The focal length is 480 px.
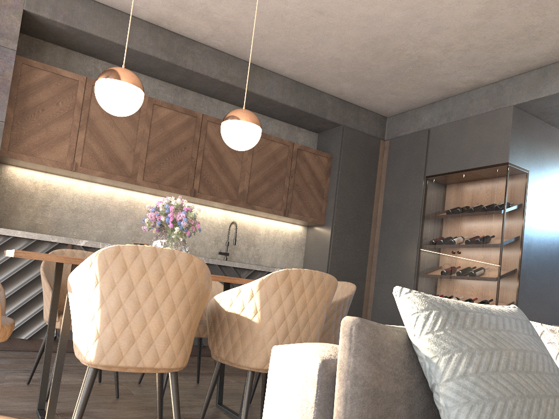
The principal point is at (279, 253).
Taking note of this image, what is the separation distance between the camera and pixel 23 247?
12.6ft

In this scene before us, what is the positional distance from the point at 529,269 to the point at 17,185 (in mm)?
4925

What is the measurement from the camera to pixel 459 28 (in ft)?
13.1

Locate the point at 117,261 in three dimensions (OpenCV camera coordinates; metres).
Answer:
(-0.55, 0.03, 1.65)

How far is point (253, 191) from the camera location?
5.24 metres

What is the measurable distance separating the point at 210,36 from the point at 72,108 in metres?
1.46

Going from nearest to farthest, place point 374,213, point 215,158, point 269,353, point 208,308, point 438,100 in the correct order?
point 269,353, point 208,308, point 215,158, point 438,100, point 374,213

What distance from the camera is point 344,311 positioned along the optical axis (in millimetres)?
2875

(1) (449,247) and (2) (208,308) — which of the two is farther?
(1) (449,247)

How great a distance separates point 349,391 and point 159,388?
3.96 ft

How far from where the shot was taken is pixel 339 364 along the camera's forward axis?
118 cm

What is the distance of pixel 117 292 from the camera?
5.46 ft

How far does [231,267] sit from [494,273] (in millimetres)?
2530

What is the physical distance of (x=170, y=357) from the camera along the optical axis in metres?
1.76

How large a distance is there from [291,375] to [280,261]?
179 inches

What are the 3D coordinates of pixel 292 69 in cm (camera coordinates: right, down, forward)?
(14, -195, 509)

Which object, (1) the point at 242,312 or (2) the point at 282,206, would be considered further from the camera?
(2) the point at 282,206

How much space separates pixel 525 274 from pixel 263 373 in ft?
11.3

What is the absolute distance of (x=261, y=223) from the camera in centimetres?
569

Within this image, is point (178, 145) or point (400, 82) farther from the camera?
point (400, 82)

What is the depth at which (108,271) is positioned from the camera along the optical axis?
165 cm

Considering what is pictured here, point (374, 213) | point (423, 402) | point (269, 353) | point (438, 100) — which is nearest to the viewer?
point (423, 402)

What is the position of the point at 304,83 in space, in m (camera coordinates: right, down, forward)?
(0.29, -1.91, 5.42)
